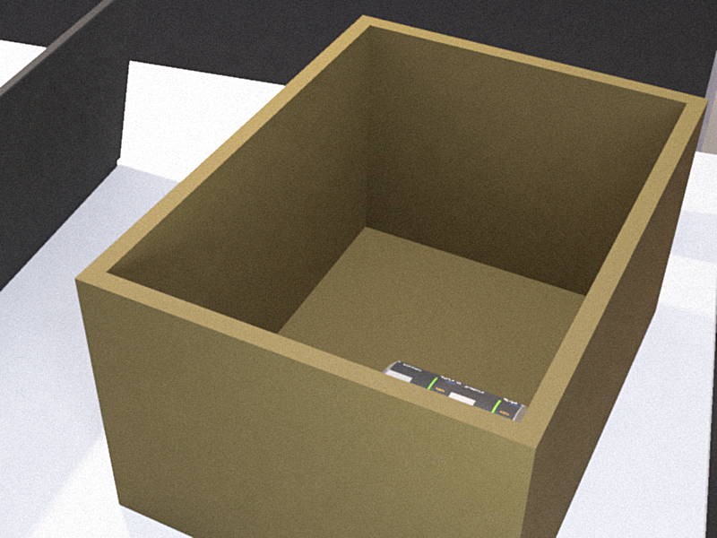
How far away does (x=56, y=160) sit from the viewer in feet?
3.286

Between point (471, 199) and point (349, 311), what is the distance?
151 millimetres

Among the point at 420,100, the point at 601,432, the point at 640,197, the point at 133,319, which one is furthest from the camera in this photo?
the point at 420,100

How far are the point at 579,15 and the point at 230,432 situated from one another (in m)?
2.389

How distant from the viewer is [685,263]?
104.9 cm

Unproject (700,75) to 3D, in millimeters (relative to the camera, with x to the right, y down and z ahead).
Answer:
(817, -462, 2633)

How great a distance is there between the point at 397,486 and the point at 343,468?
0.036 meters

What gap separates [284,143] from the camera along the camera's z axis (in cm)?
86.0

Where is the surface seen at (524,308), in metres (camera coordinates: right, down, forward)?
(0.150, 0.035, 0.992)

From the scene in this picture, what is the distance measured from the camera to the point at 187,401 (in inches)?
27.56

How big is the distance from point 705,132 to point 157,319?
1744 millimetres

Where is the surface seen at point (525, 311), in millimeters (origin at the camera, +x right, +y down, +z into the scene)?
(150, 38, 988)

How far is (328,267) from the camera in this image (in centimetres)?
102.4

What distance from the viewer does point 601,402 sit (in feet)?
2.650

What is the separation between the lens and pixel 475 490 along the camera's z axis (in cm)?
62.1

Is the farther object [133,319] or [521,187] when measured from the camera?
[521,187]

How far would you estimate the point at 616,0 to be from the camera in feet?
9.636

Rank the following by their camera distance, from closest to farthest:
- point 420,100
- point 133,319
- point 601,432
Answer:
point 133,319
point 601,432
point 420,100

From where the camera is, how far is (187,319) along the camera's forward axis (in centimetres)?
65.2

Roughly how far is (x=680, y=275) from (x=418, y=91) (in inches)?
12.08

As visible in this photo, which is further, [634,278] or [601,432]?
[601,432]

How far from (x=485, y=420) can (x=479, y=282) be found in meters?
0.433
